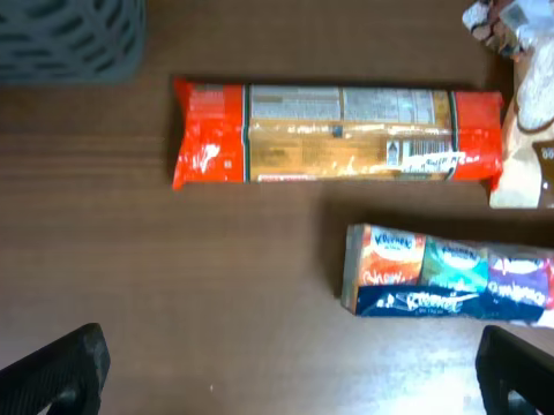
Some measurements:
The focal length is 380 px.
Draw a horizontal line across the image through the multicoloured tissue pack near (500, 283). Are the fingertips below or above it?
below

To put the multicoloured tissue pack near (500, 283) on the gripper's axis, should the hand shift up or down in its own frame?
down

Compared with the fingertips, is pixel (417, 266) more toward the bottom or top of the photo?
top

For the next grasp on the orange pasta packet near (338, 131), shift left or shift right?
right

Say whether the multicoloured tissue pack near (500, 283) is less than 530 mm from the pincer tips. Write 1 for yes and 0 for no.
1

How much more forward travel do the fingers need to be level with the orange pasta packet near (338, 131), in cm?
24.4 cm

